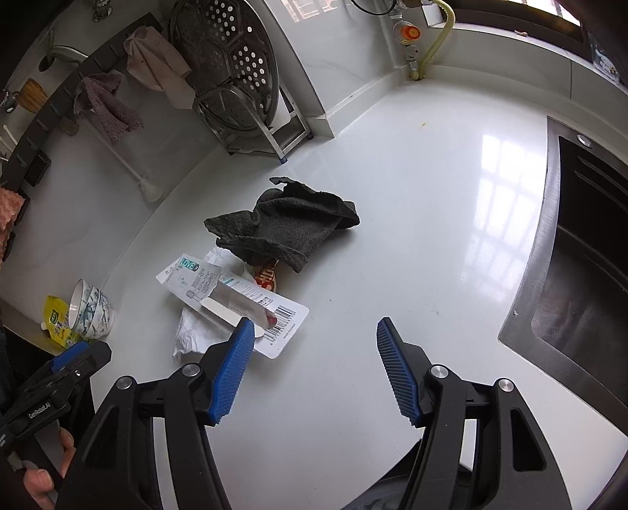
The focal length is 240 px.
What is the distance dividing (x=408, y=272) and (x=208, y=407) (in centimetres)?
18.9

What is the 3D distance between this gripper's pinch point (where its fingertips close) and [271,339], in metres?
0.065

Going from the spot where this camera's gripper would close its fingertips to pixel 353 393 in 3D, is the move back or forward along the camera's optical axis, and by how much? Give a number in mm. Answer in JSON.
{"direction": "forward", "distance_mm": 42}

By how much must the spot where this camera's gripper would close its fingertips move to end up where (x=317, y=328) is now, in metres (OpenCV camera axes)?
(0.001, 0.019, 0.083)

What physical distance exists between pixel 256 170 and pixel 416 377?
1.377 feet

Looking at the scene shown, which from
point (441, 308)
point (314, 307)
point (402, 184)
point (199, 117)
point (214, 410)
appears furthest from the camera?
point (199, 117)

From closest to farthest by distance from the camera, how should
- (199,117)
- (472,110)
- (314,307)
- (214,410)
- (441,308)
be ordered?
1. (214,410)
2. (441,308)
3. (314,307)
4. (472,110)
5. (199,117)

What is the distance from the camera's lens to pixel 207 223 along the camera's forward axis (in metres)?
0.203

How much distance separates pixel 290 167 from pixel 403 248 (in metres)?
0.237

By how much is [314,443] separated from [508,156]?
0.388 meters

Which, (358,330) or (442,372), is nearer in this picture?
(442,372)

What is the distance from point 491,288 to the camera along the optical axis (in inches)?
6.45

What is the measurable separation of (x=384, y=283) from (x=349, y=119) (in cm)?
31.2

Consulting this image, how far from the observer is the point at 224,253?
29.3 cm

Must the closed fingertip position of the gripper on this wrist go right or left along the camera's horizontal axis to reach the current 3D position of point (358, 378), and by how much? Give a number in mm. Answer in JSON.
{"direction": "right", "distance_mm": 34}

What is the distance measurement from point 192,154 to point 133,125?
0.606 ft

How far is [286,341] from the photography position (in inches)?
6.98

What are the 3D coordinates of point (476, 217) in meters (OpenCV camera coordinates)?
(0.162, -0.050, 0.199)

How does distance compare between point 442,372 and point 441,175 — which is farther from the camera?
point 441,175

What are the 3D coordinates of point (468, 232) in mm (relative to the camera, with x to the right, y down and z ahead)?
(147, -33, 197)

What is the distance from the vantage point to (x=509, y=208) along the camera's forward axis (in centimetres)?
18.7

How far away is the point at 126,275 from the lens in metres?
0.436

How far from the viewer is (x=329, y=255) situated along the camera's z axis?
0.809ft

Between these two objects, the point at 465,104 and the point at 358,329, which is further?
the point at 465,104

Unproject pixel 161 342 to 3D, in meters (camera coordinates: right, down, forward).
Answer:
(-0.222, 0.109, 0.286)

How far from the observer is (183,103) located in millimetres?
310

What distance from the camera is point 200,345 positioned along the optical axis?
0.687ft
